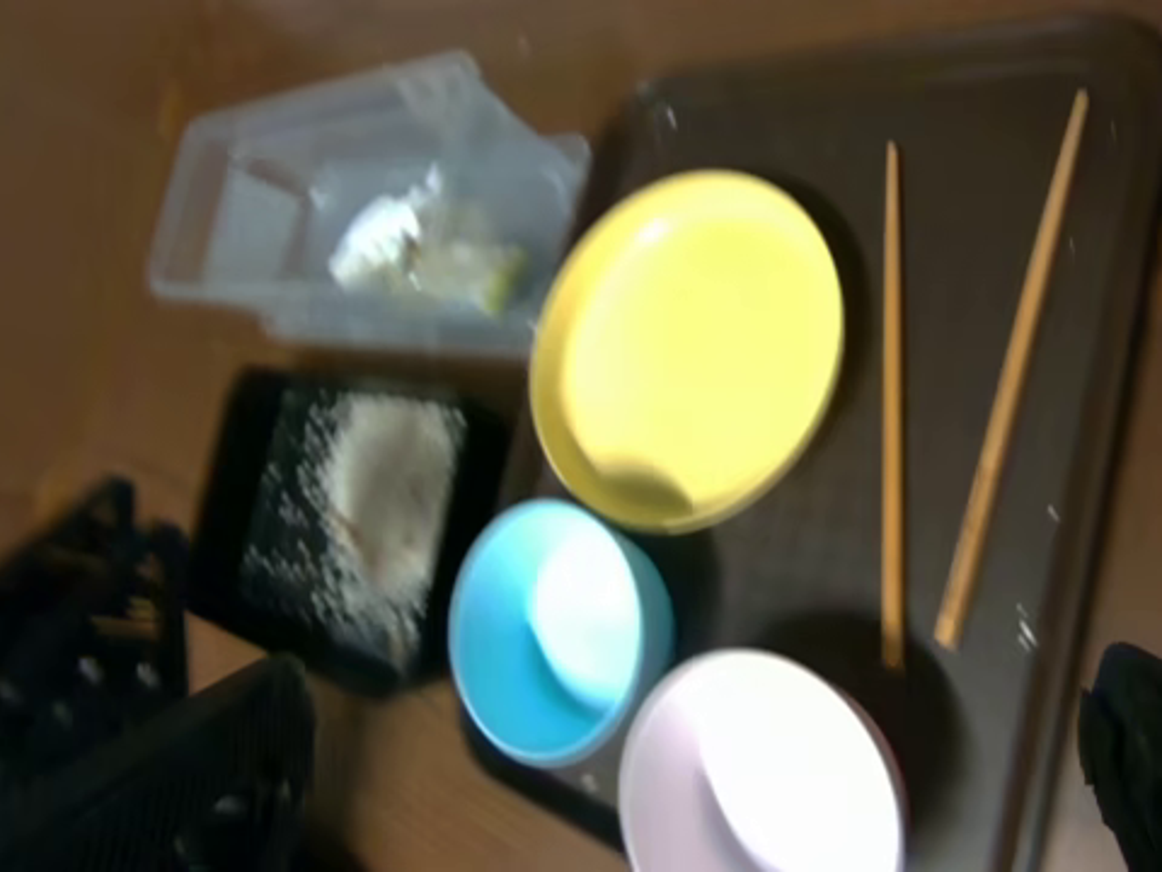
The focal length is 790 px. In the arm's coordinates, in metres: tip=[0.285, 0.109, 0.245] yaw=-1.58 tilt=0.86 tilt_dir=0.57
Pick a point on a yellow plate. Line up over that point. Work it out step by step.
Yellow plate: at (688, 335)
Spot straight below the gripper: (1037, 670)
Gap right in the image ≈ -0.154 m
Gap up in the image ≈ 0.165 m
Image right, in the arm's axes = (cos(yaw), sin(yaw)) = (cos(-1.58), sin(-1.58)) = (-0.009, -1.000)
Image up, in the arm's axes = (-sin(yaw), cos(yaw)) = (1.000, -0.009)
Move = gap right × image right + gap up × image up = -0.154 × (-0.009, -1.000) + 0.165 × (1.000, -0.009) = (0.166, 0.153) m
Goal = tip + move = (0.285, 0.109) + (0.166, 0.153) = (0.451, 0.262) m
Distance to move = √(0.166² + 0.153²) = 0.226 m
Lined up already (within 0.02 m)? 0.226 ≥ 0.02, so no
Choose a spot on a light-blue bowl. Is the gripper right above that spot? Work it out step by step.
Light-blue bowl: at (543, 723)
Spot straight below the gripper: (1037, 670)
Gap right in the image ≈ -0.233 m
Gap up in the image ≈ -0.031 m
Image right, in the arm's axes = (cos(yaw), sin(yaw)) = (cos(-1.58), sin(-1.58)) = (-0.009, -1.000)
Image up, in the arm's axes = (-sin(yaw), cos(yaw)) = (1.000, -0.009)
Move = gap right × image right + gap up × image up = -0.233 × (-0.009, -1.000) + (-0.031) × (1.000, -0.009) = (-0.029, 0.233) m
Goal = tip + move = (0.285, 0.109) + (-0.029, 0.233) = (0.256, 0.342) m
Distance to move = √((-0.029)² + 0.233²) = 0.235 m
Lined up (within 0.02 m)? 0.235 ≥ 0.02, so no
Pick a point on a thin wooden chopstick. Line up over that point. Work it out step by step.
Thin wooden chopstick: at (1034, 291)
Spot straight below the gripper: (1037, 670)
Gap right in the image ≈ 0.015 m
Gap up in the image ≈ 0.150 m
Image right, in the arm's axes = (cos(yaw), sin(yaw)) = (cos(-1.58), sin(-1.58)) = (-0.009, -1.000)
Image up, in the arm's axes = (-sin(yaw), cos(yaw)) = (1.000, -0.009)
Move = gap right × image right + gap up × image up = 0.015 × (-0.009, -1.000) + 0.150 × (1.000, -0.009) = (0.150, -0.016) m
Goal = tip + move = (0.285, 0.109) + (0.150, -0.016) = (0.435, 0.093) m
Distance to move = √(0.150² + (-0.016)²) = 0.151 m
Lined up already (within 0.02 m)? 0.151 ≥ 0.02, so no
